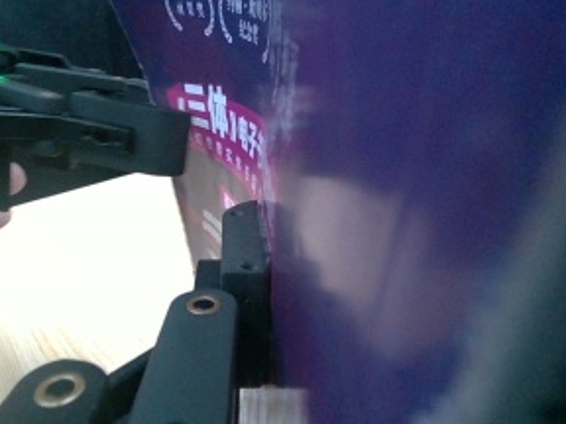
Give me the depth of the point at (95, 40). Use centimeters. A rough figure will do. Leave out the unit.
109
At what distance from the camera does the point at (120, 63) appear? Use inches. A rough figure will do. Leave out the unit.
45
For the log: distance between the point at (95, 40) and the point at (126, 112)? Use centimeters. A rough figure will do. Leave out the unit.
114
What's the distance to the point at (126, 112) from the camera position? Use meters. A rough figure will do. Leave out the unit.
0.13
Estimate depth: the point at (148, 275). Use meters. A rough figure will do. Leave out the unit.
0.37
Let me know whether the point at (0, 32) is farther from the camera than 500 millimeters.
yep
